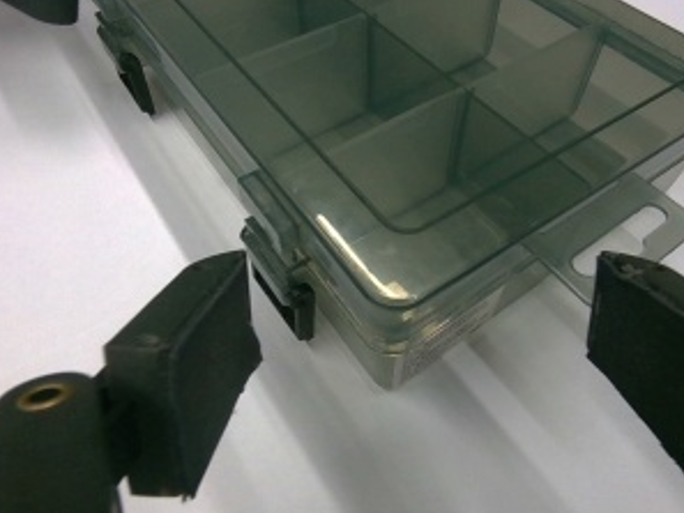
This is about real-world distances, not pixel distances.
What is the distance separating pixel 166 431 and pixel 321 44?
13.3cm

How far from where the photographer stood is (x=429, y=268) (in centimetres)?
9.5

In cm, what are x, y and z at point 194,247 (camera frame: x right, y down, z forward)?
(-4.7, -0.3, 16.4)

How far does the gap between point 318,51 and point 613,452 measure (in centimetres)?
14.5

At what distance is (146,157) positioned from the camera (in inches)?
7.45

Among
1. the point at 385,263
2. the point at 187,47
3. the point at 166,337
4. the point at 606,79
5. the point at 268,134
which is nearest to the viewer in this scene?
the point at 166,337

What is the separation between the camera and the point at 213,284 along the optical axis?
0.082 m

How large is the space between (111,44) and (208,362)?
0.152 metres

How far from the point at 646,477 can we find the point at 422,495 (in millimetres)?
55

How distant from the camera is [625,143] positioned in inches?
4.66

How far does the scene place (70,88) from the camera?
21.5 cm

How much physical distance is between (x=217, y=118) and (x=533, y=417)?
0.111m

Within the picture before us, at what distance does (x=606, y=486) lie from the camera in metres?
0.117

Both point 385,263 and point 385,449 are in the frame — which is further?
point 385,449

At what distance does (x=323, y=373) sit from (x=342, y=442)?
1.9cm

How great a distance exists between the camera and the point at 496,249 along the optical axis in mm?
100

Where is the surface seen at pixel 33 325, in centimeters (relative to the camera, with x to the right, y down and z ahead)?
(-8.9, 2.0, 15.1)

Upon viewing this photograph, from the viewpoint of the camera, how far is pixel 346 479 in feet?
0.400

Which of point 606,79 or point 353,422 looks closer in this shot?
point 353,422

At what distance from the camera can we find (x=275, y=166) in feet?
0.370

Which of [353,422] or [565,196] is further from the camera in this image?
[353,422]

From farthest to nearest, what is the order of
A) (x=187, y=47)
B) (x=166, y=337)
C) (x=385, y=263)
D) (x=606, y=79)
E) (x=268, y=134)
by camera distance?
(x=606, y=79) > (x=187, y=47) > (x=268, y=134) > (x=385, y=263) > (x=166, y=337)

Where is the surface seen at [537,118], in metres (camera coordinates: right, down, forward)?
(0.070, -0.050, 0.174)
